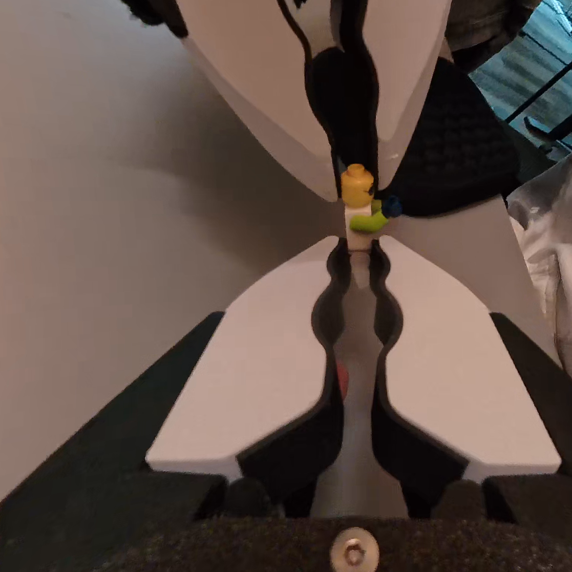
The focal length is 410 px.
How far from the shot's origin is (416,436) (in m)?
0.065

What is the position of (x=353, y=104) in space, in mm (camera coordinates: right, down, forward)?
(40, -102, 224)

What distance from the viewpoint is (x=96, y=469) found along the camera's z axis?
6.9cm

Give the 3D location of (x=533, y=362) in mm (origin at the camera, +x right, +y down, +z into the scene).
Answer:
(49, 15, 74)

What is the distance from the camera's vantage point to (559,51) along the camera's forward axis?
300.9 cm

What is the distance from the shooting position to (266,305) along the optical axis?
0.098 m

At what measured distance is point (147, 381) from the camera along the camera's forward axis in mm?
83

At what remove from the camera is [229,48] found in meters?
0.095

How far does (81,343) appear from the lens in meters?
0.146

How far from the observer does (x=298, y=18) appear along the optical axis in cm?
27.6

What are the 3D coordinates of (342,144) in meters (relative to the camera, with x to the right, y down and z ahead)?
(0.034, -0.079, 0.223)

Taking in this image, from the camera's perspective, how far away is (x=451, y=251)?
242mm
